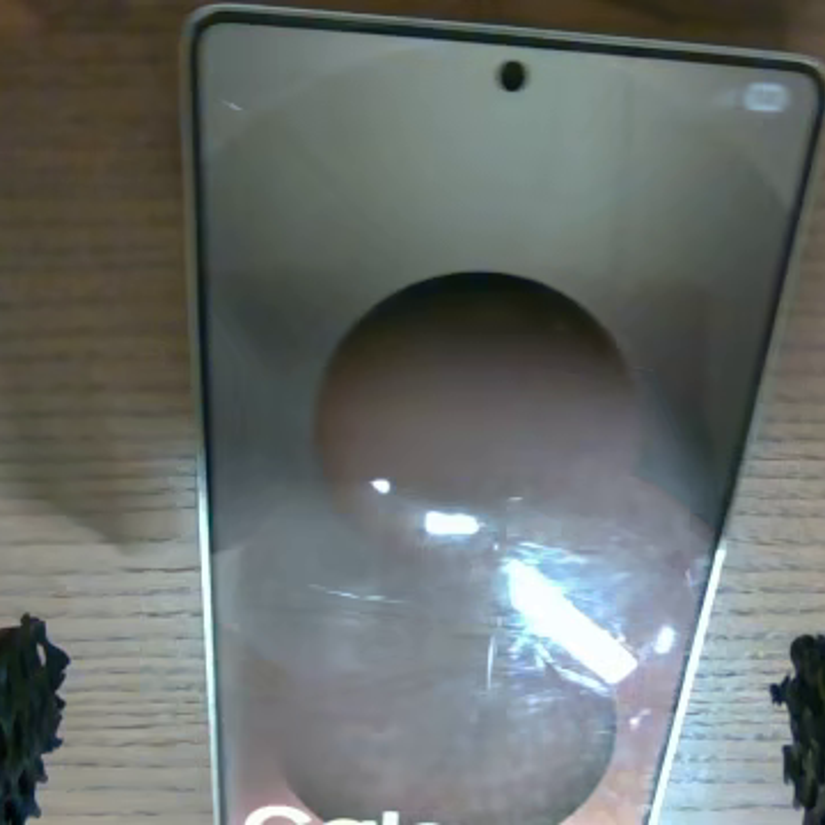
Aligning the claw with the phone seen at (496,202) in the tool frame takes eight millimetres to the right and fifty-five millimetres up.
